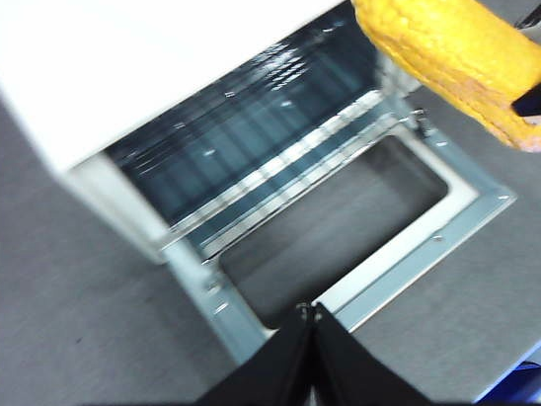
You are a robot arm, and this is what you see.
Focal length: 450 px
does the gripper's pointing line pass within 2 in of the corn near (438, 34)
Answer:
no
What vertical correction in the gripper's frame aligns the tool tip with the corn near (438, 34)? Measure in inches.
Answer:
It's 3 in up.
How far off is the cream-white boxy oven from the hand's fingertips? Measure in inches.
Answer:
Around 13 in, I'd say.
